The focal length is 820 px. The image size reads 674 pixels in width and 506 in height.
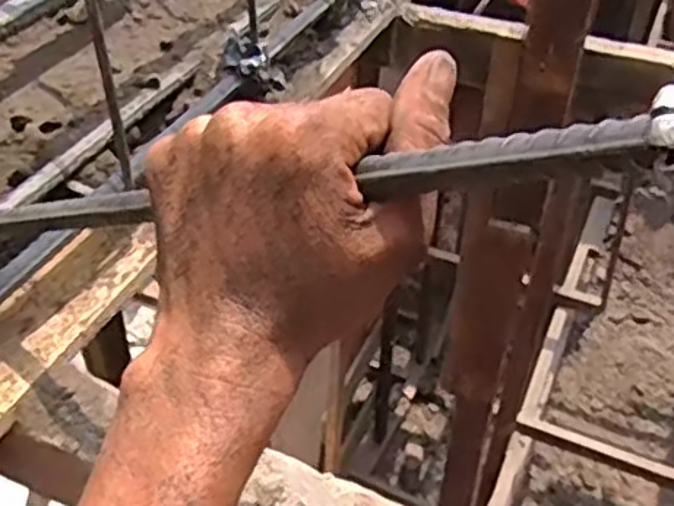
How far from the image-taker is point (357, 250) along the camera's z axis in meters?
0.264

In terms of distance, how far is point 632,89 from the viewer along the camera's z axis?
79.7 cm

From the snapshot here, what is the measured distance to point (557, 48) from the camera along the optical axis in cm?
74.1

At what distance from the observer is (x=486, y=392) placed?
1.034 m

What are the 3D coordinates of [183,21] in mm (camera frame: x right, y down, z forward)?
(-131, -198, 700)

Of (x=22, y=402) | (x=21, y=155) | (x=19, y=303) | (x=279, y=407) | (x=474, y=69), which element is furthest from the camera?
(x=474, y=69)

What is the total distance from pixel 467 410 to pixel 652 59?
1.629 feet

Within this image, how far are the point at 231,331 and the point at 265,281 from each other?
0.021 meters

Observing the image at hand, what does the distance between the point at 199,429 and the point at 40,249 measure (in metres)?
0.252

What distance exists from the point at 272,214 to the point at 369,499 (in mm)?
212

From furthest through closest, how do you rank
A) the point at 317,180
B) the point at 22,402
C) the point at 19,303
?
the point at 19,303 > the point at 22,402 > the point at 317,180

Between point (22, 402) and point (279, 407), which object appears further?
point (22, 402)

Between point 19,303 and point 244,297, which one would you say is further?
point 19,303

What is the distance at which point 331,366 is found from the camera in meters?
2.918

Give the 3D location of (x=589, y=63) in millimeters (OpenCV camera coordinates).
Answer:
(248, -185, 804)

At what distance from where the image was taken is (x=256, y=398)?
27.0 cm

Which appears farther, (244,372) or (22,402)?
(22,402)

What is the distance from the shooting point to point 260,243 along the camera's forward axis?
0.859ft

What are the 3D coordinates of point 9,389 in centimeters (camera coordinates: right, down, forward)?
(-18.0, 7.5, 44.9)

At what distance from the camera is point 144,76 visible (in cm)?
60.8

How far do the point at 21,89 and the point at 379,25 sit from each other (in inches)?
14.09

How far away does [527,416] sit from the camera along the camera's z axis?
196.6 cm

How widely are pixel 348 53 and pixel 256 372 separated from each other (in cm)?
53.5
